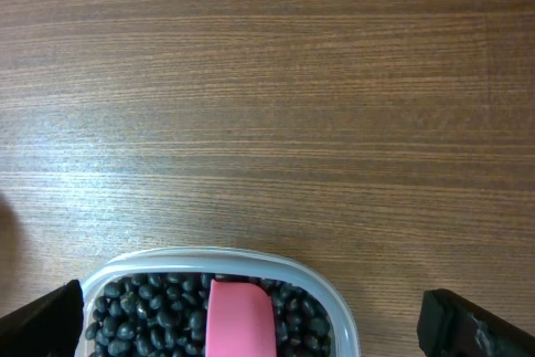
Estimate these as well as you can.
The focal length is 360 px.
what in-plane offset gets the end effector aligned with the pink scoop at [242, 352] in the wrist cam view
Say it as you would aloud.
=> One centimetre to the left / eight centimetres down
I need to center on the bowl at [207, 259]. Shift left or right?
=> Left
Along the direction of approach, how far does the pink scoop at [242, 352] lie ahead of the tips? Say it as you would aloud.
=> Five centimetres
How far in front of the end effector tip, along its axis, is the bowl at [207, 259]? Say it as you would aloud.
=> Eight centimetres
